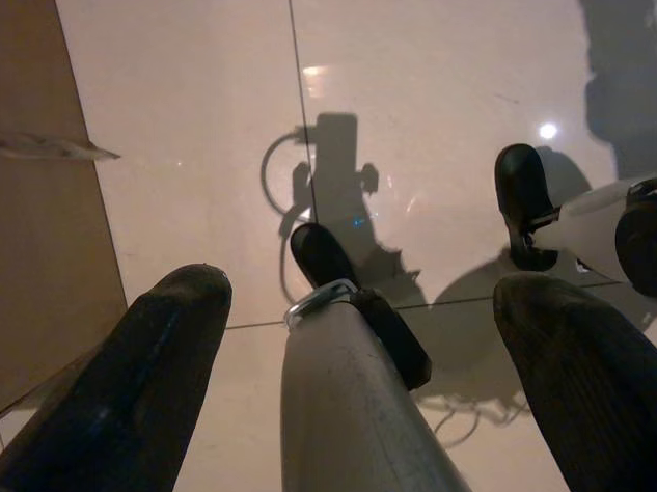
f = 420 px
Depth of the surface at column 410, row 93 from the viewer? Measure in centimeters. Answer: approx. 58.4 cm
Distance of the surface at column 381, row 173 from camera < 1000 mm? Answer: yes
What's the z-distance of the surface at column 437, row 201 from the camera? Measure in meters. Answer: approx. 0.614 m
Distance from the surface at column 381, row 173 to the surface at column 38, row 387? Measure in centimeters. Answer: approx. 48.7 cm
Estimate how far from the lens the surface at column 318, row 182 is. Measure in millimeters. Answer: approx. 612 mm
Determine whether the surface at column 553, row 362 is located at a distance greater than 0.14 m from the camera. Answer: no
